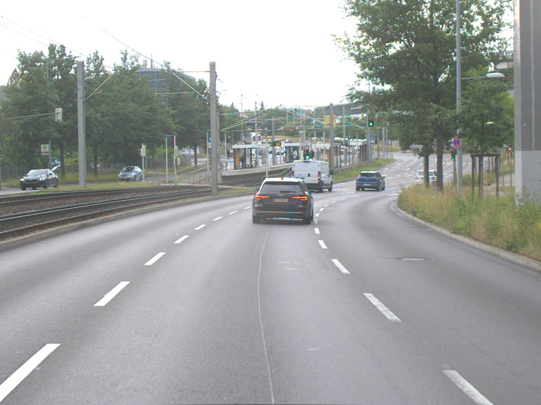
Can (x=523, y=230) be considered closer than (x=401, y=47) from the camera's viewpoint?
Yes

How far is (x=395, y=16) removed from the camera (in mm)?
45215

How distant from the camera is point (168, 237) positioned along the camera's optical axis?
26.5 meters

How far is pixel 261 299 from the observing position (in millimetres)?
14242

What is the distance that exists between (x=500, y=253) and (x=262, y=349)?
44.2ft

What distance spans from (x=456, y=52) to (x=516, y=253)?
25.4m

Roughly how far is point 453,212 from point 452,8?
1512cm

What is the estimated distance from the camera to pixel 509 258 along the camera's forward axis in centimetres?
2201

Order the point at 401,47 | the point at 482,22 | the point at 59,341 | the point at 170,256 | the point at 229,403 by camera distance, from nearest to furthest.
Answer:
the point at 229,403 → the point at 59,341 → the point at 170,256 → the point at 482,22 → the point at 401,47

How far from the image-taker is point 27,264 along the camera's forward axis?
1868 centimetres

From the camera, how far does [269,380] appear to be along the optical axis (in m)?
8.74

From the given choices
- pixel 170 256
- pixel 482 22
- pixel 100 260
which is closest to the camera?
pixel 100 260

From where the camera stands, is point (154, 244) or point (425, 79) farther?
point (425, 79)

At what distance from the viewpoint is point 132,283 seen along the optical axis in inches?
629

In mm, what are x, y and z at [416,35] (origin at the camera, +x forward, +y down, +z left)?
(46743, -6705, -5860)

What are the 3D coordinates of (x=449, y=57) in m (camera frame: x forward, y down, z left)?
(47.31, -5.89, -7.28)

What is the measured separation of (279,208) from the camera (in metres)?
34.0

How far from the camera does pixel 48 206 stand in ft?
142

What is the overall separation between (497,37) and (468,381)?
39.2m

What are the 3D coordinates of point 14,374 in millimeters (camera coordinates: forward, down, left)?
(8841, 1311, 1962)

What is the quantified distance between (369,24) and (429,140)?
18568mm

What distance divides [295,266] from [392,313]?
20.3 feet

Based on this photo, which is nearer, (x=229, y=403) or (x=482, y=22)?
(x=229, y=403)
